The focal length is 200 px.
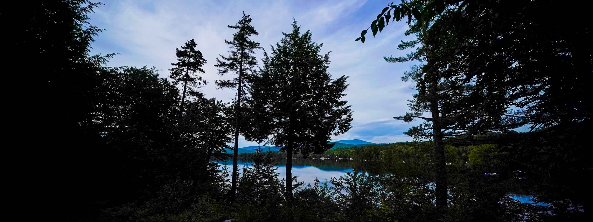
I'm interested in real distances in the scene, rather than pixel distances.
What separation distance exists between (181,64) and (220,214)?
16.8 m

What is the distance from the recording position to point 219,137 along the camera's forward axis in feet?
63.9

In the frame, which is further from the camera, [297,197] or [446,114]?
[297,197]

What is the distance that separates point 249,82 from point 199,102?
8165 millimetres

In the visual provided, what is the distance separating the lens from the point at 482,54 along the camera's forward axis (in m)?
4.27

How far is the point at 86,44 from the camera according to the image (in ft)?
34.3

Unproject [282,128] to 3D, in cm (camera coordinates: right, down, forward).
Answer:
(-95, 122, 1399)

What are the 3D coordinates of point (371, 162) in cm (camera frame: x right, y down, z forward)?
(481, 331, 1308)

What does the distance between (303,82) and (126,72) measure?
17234 mm

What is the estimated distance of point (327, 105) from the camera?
14.0 meters

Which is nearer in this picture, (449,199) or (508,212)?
(508,212)

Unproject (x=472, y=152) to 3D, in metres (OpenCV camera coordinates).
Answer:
(38.14, 9.01, 44.41)

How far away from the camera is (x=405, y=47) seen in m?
12.7

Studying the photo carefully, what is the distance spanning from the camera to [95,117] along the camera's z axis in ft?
32.4

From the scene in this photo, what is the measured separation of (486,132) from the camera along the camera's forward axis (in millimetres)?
6035

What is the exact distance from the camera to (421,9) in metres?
1.80

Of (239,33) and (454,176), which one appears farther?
(239,33)

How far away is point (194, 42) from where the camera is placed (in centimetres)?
2119

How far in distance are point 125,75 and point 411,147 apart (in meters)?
25.2

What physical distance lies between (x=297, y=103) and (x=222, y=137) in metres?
10.2

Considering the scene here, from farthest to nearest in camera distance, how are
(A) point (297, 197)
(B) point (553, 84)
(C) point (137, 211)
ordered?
(A) point (297, 197) > (C) point (137, 211) > (B) point (553, 84)

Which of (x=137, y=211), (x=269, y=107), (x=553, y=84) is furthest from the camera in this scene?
(x=269, y=107)

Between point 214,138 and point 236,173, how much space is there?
6.99 m
